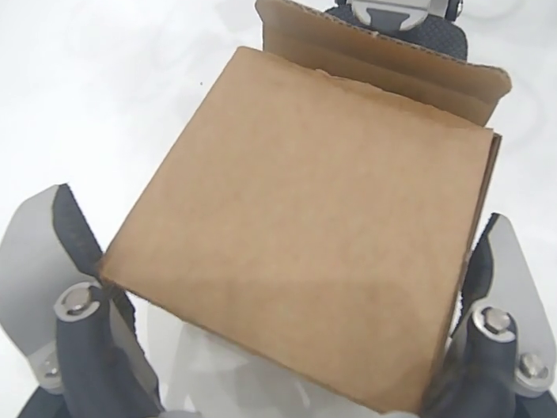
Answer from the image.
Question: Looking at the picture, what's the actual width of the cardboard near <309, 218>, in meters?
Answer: about 0.084m

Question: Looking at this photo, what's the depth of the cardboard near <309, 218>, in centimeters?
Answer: about 9.5cm

